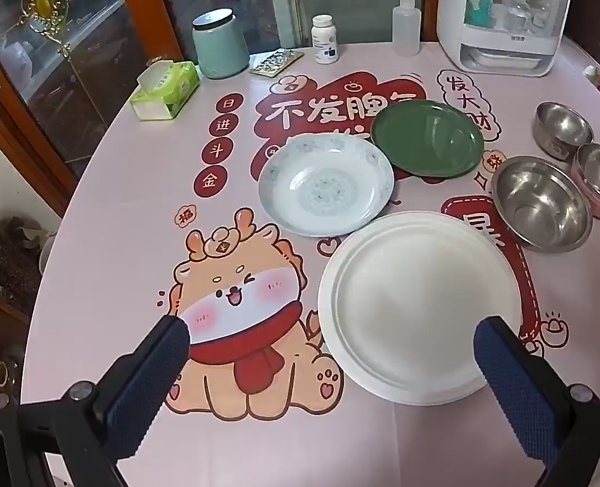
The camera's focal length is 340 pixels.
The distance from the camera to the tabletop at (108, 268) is 45.4 centimeters.
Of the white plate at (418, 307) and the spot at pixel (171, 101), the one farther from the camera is the spot at pixel (171, 101).
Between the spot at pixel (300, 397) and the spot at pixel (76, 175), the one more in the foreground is the spot at pixel (300, 397).
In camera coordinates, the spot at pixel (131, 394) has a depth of 7.1 centimeters.
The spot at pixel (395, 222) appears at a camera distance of 40.3 centimeters.
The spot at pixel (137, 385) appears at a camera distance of 7.5 centimeters.
